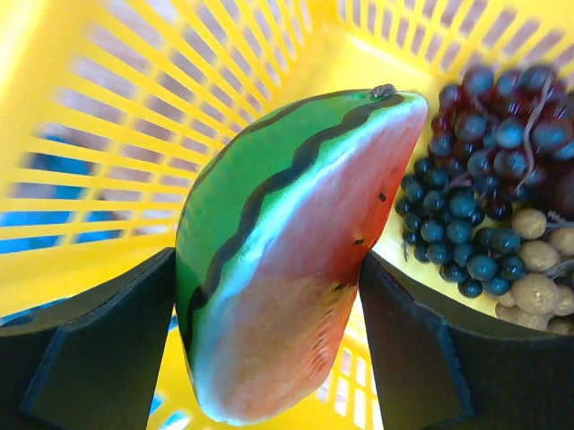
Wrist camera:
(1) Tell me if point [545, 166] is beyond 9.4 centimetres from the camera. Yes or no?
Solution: Yes
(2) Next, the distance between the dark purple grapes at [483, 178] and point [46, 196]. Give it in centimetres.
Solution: That's roughly 28.2 centimetres.
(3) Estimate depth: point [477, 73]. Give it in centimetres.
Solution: Its depth is about 24.3 centimetres.
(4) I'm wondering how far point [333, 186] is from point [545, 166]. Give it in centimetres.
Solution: Roughly 21.6 centimetres.
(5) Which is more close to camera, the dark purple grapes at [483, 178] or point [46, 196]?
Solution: I'd say point [46, 196].
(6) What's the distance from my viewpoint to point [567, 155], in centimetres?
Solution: I'd estimate 22.4 centimetres.
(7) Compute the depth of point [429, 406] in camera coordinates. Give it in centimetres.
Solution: About 7.6 centimetres.
